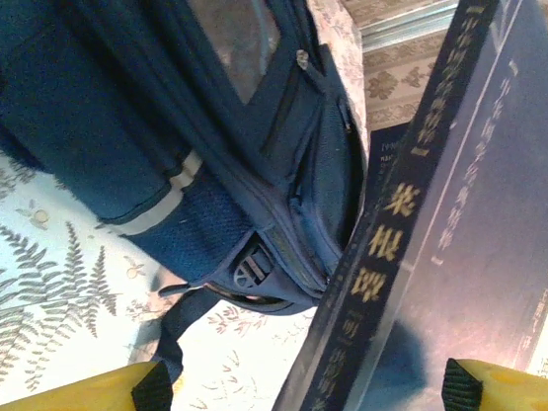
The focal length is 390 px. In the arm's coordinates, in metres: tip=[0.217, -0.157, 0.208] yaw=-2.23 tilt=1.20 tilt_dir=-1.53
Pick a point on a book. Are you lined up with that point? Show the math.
Book: at (459, 261)
Where the gripper would land if it went straight down: (307, 378)
Error right in the image ≈ 0.008 m
Error up in the image ≈ 0.027 m
Image right, in the arm's axes = (cos(yaw), sin(yaw)) = (cos(-2.23), sin(-2.23)) = (-0.612, -0.790)
Image up, in the arm's axes = (-sin(yaw), cos(yaw)) = (0.790, -0.612)
Move = error right × image right + error up × image up = 0.008 × (-0.612, -0.790) + 0.027 × (0.790, -0.612) = (0.016, -0.023) m
Target = tip + move = (0.217, -0.157) + (0.016, -0.023) = (0.233, -0.180) m
Length of the move = √(0.016² + (-0.023)²) = 0.028 m
Lined up (within 0.02 m)? 0.028 ≥ 0.02, so no
